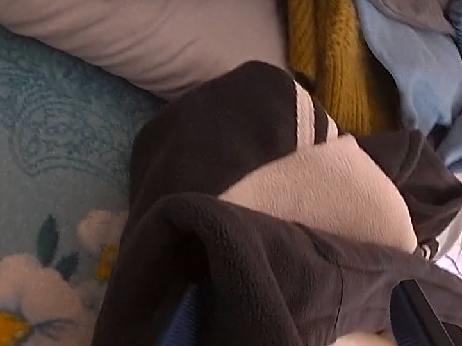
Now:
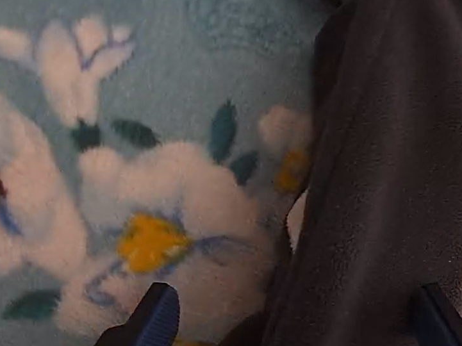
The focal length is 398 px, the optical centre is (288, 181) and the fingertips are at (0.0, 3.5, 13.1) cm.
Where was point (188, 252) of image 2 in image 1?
[30, 334]
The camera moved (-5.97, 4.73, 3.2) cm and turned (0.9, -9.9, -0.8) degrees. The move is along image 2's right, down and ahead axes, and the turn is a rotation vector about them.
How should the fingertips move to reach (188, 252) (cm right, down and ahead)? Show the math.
Same point in image 1: (30, 334)
Lens distortion: too large to triangulate
Depth by eye ≈ 13.0 cm
Right of the camera ≈ -3.4 cm
Down from the camera ≈ 2.4 cm
From the fingertips = (right, down, depth) - fingertips = (-3.4, 2.4, 13.0) - (0.0, 3.5, 13.1) = (-3.4, -1.1, -0.1) cm
Between the fingers? maybe
